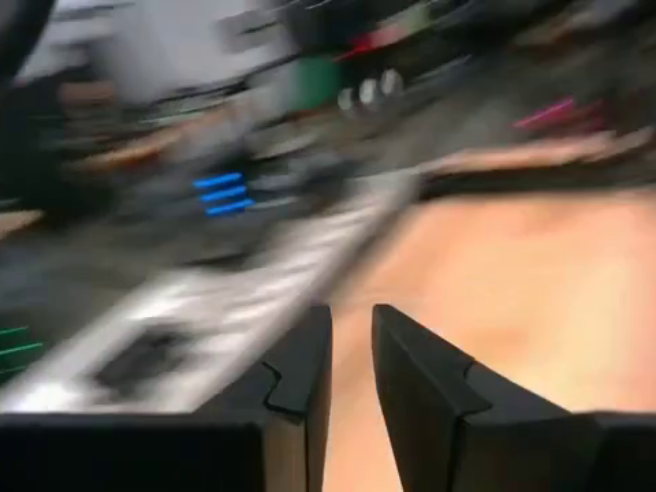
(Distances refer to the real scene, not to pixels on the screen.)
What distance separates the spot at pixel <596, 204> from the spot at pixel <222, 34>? 3.7 metres
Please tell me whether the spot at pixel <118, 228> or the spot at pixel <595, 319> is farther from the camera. the spot at pixel <118, 228>
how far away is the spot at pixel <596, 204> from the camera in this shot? 0.6 metres
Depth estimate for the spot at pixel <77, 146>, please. 3.4 metres
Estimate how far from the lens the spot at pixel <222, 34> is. 3.7 metres
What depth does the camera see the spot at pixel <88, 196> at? 3.4 metres
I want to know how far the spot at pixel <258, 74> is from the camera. 3.8 metres
